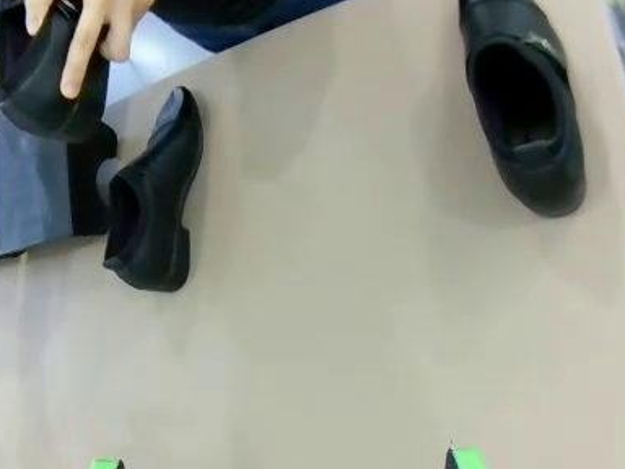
In this photo, does the point at (344,310) lie less than 250 millimeters from the point the shot was taken from?
A. Yes B. No
B.
Let me know the depth of the point at (152,65).
A. 727 millimeters B. 1292 millimeters C. 2295 millimeters
C.
How far from the camera would you say the point at (93,359) is?
A. 1445 millimeters B. 741 millimeters C. 2819 millimeters
B.
Distance, the point at (41,0) to the point at (62,333)?
A. 509 millimeters B. 1087 millimeters
A.
